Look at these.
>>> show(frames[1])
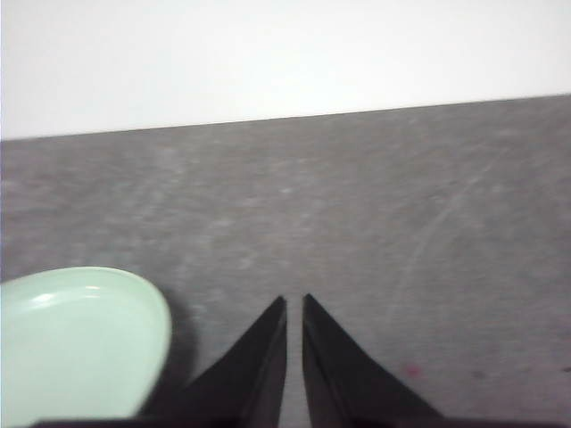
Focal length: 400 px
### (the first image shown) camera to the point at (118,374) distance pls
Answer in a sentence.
The range from the camera to the point at (118,374) is 26.8 cm.

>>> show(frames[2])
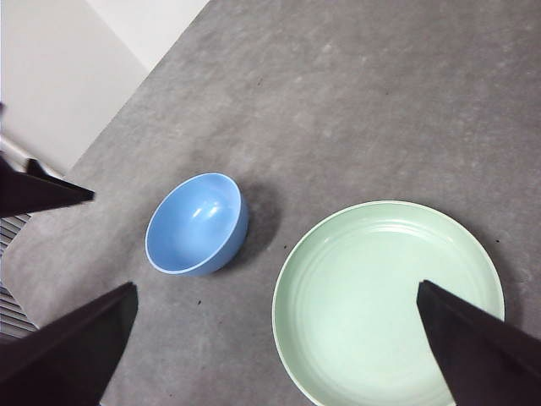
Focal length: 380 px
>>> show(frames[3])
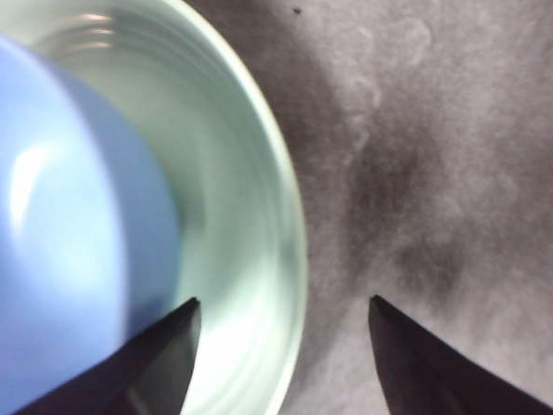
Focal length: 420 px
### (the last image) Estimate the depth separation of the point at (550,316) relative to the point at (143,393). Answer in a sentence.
From the viewpoint, the point at (550,316) is farther than the point at (143,393) by approximately 3.5 cm.

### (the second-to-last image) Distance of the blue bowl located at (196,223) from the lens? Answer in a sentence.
The blue bowl located at (196,223) sits 50.9 cm from the camera.

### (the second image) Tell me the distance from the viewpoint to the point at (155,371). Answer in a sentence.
The range from the camera to the point at (155,371) is 42.7 cm.

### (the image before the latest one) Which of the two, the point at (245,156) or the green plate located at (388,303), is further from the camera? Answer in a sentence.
Of the pair the point at (245,156) and the green plate located at (388,303), the one farther out is the point at (245,156).

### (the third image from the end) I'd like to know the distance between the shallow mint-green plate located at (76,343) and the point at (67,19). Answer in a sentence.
The point at (67,19) lies at a distance from the shallow mint-green plate located at (76,343) of about 57.3 cm.

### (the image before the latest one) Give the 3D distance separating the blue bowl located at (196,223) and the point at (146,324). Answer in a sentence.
Measured point to point, the blue bowl located at (196,223) and the point at (146,324) are 13.8 cm apart.

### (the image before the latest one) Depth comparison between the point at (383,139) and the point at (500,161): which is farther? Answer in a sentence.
Of the point at (383,139) and the point at (500,161), the more distant from the viewpoint is the point at (383,139).

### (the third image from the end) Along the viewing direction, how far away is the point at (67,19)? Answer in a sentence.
The camera depth at the point at (67,19) is 64.4 cm.

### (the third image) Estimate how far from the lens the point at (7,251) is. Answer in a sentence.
Judging by eye, the point at (7,251) is 14.0 cm from the camera.

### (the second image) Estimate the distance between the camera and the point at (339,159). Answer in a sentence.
The point at (339,159) sits 47.2 cm from the camera.

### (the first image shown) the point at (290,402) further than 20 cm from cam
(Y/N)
Y

